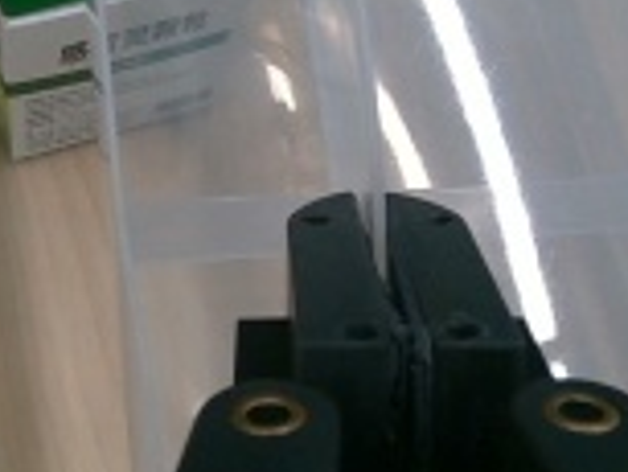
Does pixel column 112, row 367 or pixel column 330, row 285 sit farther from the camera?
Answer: pixel column 112, row 367
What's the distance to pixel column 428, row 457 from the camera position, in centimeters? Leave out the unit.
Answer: 7.9
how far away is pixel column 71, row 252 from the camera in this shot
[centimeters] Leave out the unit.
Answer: 29.0
